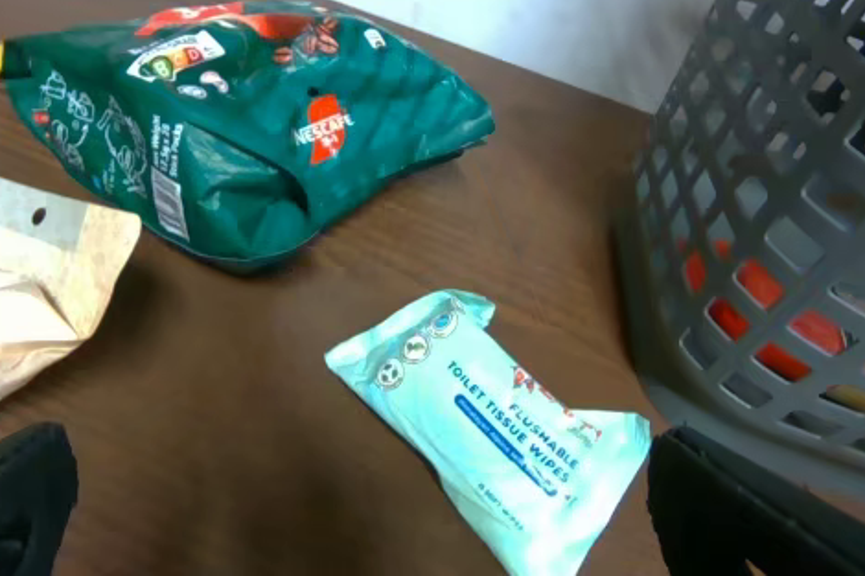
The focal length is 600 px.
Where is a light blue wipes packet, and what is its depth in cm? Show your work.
Pixel: (536, 462)
Edge pixels: (410, 304), (603, 525)
Apparent size = sqrt((603 - 410)**2 + (525 - 304)**2) = 293 px
True size ~ 11.5 cm
Depth = focal length * true size / apparent size = 600 * 11.5 / 293 = 23.5 cm
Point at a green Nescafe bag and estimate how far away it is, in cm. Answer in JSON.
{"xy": [234, 115], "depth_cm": 27.6}
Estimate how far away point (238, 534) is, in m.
0.216
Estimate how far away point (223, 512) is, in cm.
22.0
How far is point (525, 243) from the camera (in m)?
0.387
